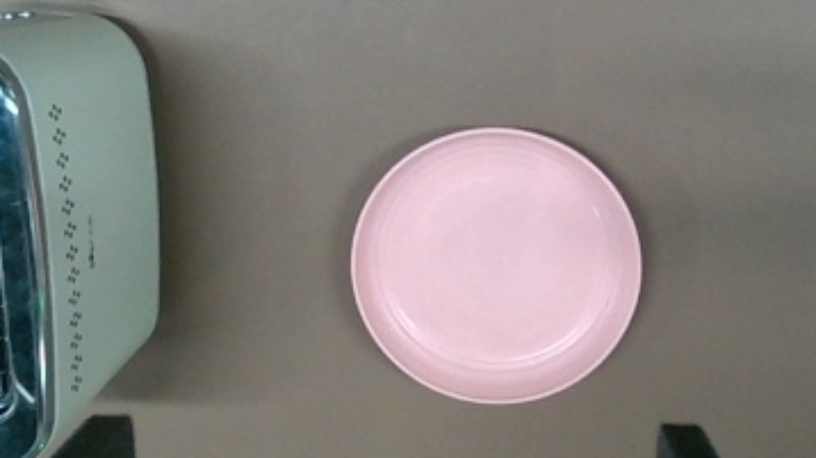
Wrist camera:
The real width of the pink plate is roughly 20.1 centimeters.
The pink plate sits 62.8 centimeters from the camera.
